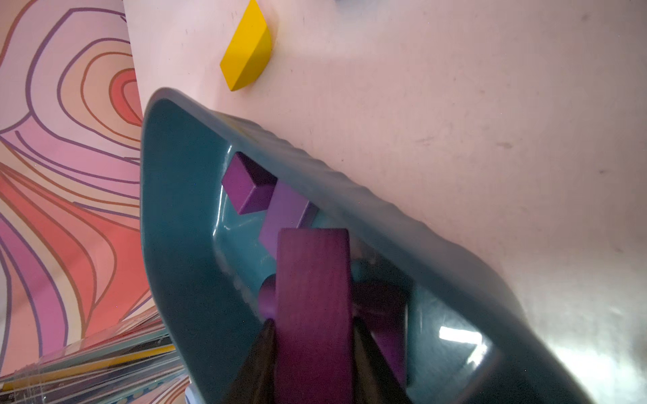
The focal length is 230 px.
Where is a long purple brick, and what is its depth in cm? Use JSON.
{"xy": [313, 373], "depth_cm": 8.0}
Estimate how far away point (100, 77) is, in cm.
36.2
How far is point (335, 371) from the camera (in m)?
0.079
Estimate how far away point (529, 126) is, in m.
0.087
